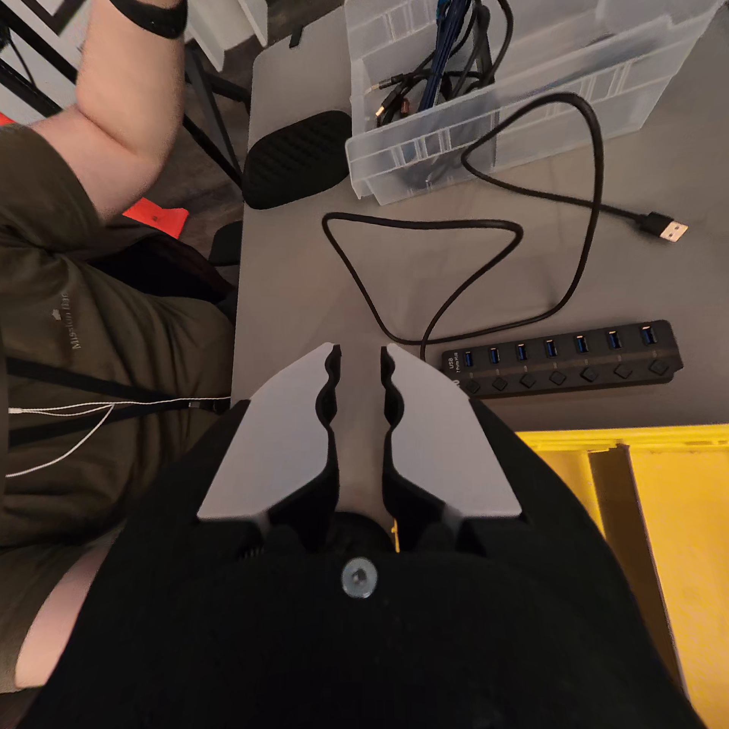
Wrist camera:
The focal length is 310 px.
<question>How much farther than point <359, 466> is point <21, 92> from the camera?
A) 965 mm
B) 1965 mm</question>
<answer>A</answer>
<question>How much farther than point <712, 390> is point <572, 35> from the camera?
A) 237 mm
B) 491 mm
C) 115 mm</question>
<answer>C</answer>
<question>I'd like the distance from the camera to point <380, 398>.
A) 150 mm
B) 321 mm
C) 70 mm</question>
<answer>B</answer>
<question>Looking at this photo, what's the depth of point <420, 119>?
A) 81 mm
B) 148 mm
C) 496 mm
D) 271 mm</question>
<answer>D</answer>
